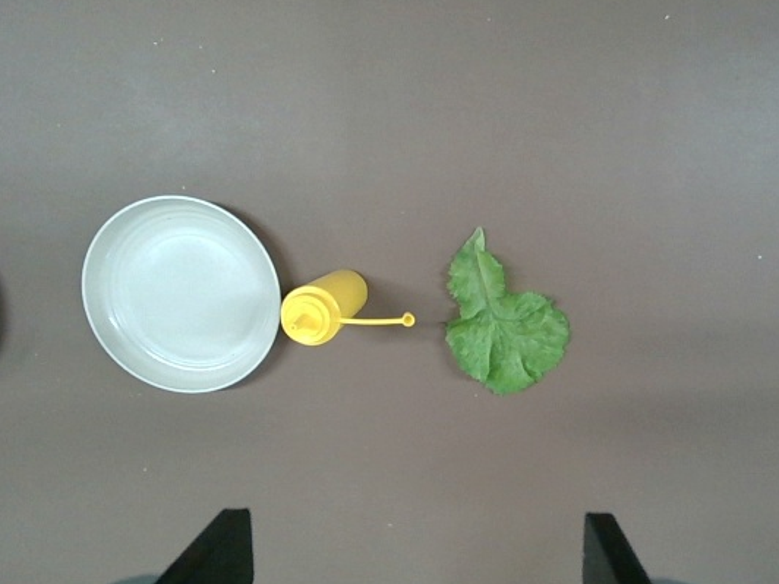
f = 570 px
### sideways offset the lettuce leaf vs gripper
Right: 6.3 cm.

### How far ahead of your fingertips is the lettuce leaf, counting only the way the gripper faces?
41.7 cm.

